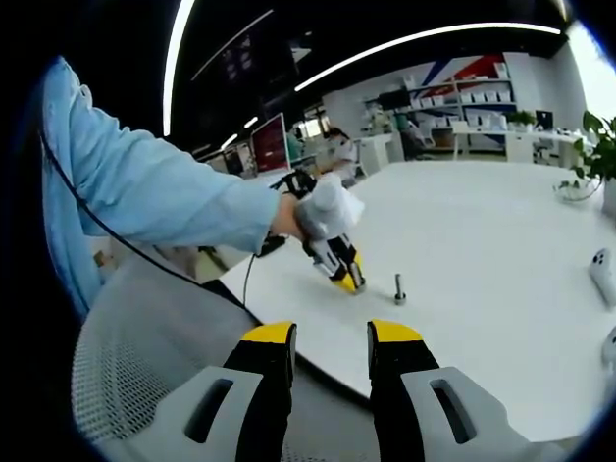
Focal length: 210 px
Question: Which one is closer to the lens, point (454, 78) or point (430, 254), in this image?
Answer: point (430, 254)

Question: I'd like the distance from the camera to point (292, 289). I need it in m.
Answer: 0.447

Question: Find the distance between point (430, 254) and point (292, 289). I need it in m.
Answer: 0.308

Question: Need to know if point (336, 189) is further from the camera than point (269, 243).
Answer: No.

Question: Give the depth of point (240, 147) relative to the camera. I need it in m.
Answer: 4.570

